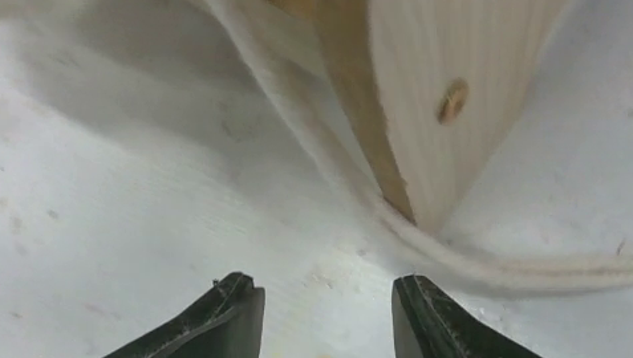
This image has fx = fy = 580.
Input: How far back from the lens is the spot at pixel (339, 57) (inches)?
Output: 4.2 in
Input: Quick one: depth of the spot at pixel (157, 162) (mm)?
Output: 281 mm
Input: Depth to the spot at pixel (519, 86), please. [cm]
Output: 21.2 cm
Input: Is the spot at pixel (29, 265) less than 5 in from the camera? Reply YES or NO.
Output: NO
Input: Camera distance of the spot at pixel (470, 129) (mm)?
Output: 183 mm
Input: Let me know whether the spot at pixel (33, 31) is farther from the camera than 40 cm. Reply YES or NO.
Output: NO
